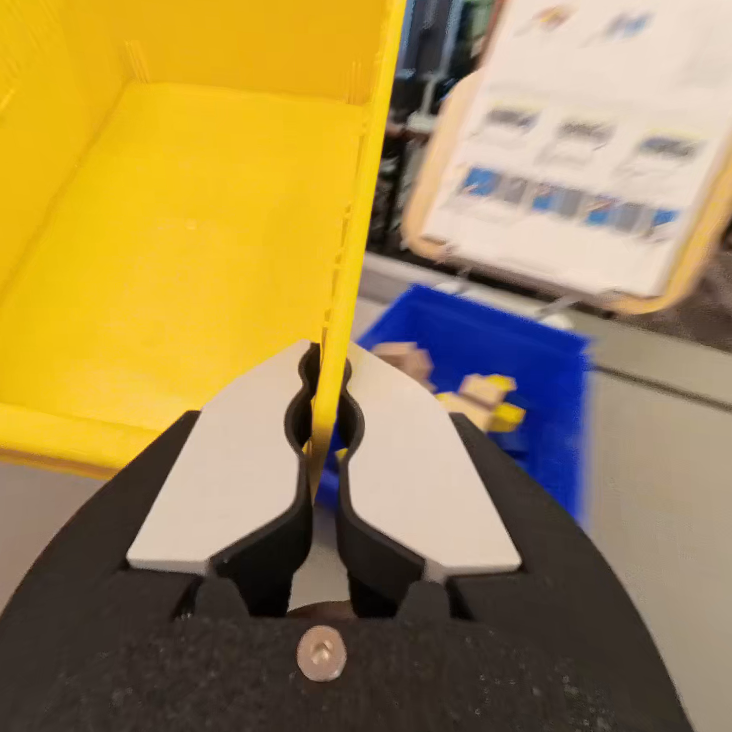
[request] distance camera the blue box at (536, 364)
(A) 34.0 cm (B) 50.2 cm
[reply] (B) 50.2 cm
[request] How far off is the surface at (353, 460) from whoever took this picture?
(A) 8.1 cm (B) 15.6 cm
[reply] (A) 8.1 cm
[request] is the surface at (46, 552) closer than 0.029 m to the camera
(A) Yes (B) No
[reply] (B) No
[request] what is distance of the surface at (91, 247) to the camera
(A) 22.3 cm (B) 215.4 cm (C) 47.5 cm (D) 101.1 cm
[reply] (A) 22.3 cm
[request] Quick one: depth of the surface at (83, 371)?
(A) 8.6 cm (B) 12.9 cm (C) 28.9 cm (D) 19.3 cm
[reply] (D) 19.3 cm
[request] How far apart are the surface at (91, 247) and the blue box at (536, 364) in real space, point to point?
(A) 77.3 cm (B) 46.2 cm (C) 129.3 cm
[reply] (B) 46.2 cm
